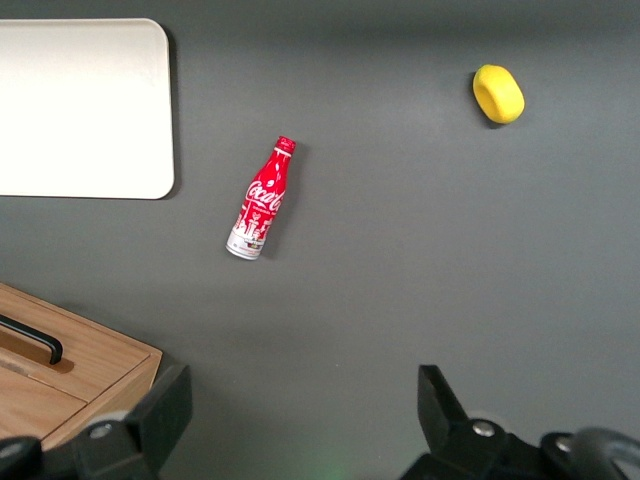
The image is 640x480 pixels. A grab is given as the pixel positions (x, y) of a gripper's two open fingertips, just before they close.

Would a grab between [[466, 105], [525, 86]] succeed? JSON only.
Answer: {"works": true}

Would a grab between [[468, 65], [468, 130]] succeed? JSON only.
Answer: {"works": false, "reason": "misses"}

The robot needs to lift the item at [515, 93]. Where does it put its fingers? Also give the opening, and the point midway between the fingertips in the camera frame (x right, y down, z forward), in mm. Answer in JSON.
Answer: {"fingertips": [[496, 62], [497, 128]], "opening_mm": 89, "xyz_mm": [243, -204, 540]}

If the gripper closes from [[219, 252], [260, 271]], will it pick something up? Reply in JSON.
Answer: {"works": false, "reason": "misses"}

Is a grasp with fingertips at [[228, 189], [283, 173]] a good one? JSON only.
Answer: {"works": false, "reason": "finger_hits_object"}

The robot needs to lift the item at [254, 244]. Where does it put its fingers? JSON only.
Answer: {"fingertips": [[245, 188], [287, 207]]}

